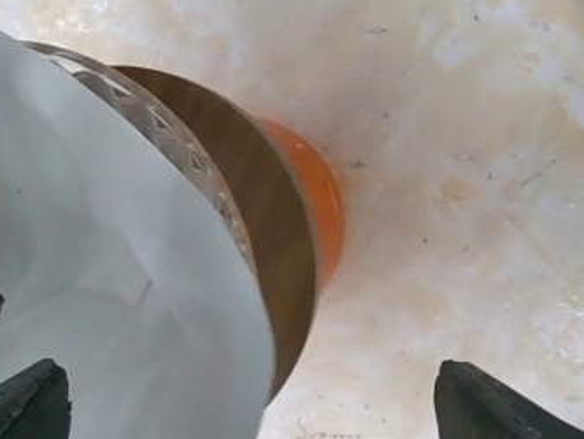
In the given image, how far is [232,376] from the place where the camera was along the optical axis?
0.397ft

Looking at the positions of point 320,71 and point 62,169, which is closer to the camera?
point 62,169

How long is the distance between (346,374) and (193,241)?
218 millimetres

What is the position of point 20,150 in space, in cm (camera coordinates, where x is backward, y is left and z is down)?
(-12.5, 4.5, -1.1)

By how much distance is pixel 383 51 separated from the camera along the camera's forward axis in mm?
311

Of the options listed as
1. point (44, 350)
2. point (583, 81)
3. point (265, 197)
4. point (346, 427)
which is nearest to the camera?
point (44, 350)

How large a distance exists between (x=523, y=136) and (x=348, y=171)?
7.1 centimetres

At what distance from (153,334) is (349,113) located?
205 mm

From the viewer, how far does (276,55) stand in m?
0.318

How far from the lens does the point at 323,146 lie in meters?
0.318

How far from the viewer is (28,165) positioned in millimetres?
126

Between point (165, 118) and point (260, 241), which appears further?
point (260, 241)

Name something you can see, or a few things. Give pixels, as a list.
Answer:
- dripper collar (260,229)

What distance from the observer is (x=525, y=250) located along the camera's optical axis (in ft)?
1.009

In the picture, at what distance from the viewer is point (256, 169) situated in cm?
17.8

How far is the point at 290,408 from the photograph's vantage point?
1.077 feet

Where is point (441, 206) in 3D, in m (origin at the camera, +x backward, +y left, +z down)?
(-0.311, -0.061, -0.005)
